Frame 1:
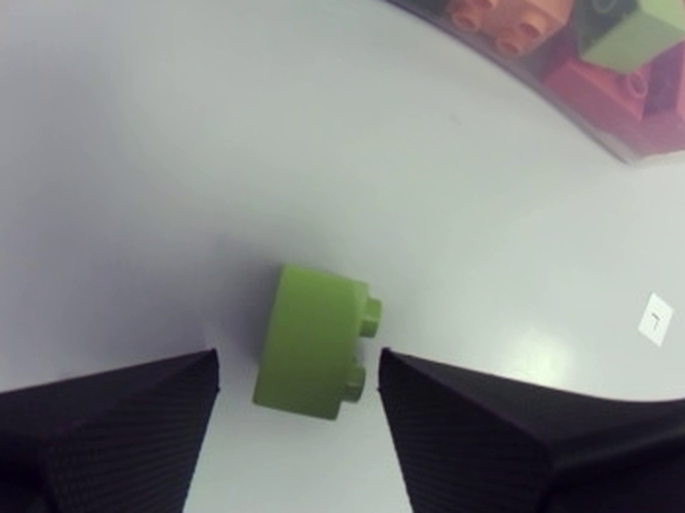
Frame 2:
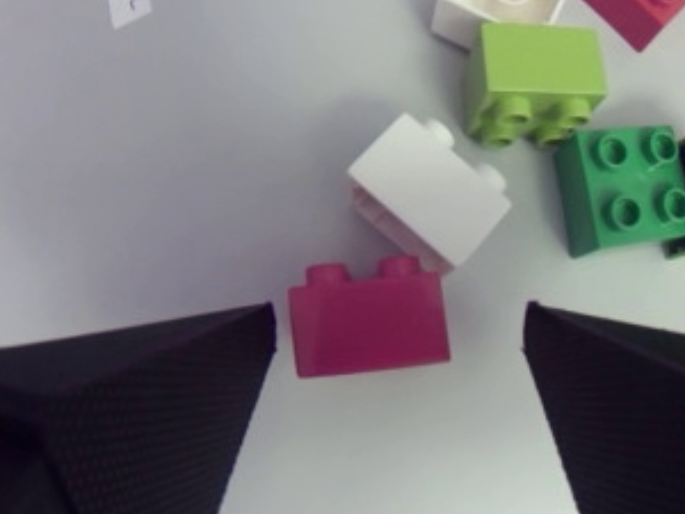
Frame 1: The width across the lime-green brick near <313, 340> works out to 2.1 centimetres.
